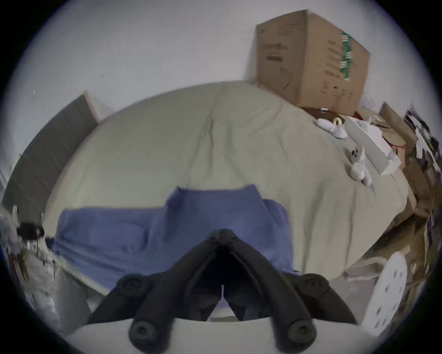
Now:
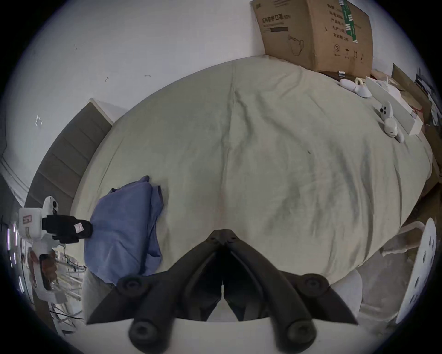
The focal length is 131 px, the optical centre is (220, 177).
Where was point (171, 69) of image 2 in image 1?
[164, 79]
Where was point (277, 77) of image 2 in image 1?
[255, 111]
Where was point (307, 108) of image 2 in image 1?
[269, 151]
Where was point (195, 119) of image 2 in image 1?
[169, 144]
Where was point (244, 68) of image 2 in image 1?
[229, 94]
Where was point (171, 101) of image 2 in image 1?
[154, 116]
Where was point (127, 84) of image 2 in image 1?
[121, 84]
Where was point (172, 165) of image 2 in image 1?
[141, 187]
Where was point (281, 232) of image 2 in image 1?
hidden
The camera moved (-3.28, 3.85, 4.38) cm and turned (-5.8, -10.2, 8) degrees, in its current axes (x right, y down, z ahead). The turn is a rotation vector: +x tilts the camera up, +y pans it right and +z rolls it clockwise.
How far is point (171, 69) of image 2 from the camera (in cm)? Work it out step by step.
Same point in image 1: (164, 79)
Lens distortion: too large to triangulate
Estimated depth ≈ 72.0 cm
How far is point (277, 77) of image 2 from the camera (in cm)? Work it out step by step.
Same point in image 1: (255, 111)
Lens distortion: too large to triangulate
Estimated depth ≈ 34.0 cm
